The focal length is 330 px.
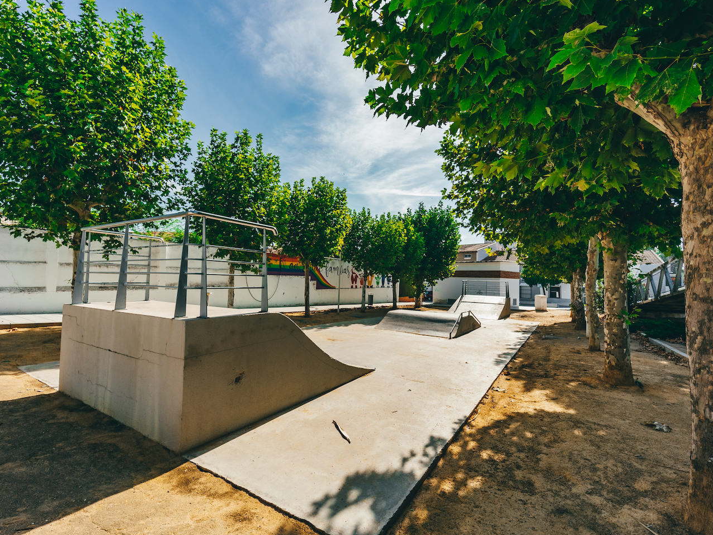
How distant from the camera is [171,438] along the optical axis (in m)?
3.55

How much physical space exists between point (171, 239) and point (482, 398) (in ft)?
71.4

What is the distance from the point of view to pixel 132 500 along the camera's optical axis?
9.02 feet

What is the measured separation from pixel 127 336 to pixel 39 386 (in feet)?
9.06

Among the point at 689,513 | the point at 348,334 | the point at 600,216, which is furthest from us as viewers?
the point at 348,334

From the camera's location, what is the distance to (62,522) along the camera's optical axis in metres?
2.43

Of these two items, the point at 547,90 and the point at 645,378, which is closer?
the point at 547,90

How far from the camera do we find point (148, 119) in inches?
376

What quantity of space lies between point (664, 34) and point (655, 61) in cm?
64

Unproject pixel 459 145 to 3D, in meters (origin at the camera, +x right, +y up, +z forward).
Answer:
(2.64, 3.14, 8.48)

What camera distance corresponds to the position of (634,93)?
279cm

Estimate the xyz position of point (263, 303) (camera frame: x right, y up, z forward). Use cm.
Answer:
(-130, -50, 449)

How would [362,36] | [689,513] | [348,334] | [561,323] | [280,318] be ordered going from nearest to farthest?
[689,513] → [362,36] → [280,318] → [348,334] → [561,323]

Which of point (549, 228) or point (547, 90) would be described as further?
point (549, 228)

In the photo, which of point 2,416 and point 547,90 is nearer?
point 547,90

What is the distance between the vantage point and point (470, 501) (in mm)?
3013

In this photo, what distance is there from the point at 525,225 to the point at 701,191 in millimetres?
4219

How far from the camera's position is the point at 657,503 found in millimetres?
3010

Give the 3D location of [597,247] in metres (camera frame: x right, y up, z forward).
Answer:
(7.52, 0.62, 10.49)

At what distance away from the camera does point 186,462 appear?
3361 millimetres

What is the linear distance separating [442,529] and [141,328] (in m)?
3.69

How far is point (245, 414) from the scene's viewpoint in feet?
13.6

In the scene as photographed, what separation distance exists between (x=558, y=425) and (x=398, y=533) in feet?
11.0
